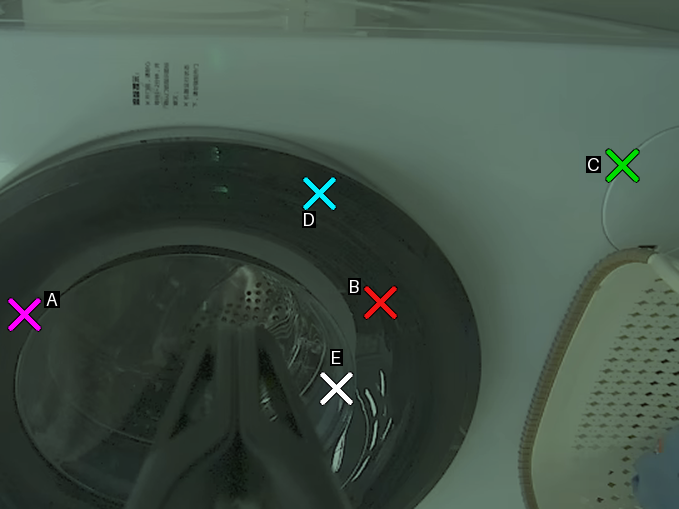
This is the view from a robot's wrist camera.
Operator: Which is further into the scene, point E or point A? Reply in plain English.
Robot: Point E is deeper.
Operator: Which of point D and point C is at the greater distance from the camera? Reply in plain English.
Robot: Farther: point C
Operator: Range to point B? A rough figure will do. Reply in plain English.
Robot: Point B sits about 47 cm away.
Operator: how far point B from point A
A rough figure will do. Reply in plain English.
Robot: About 26 cm.
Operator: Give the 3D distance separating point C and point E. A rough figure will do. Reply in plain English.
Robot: Roughly 28 cm in a straight line.
